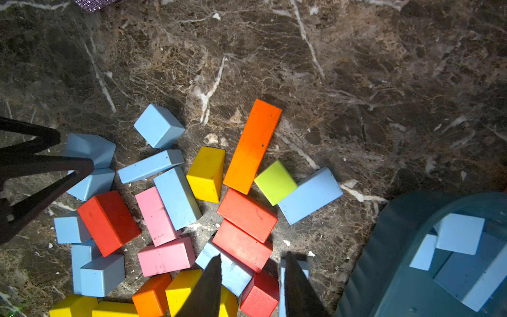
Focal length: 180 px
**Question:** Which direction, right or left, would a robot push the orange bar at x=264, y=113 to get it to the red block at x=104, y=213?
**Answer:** Left.

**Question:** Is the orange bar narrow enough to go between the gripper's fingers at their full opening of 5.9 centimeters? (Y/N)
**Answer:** Y.

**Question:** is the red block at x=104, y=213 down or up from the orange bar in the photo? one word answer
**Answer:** Down.

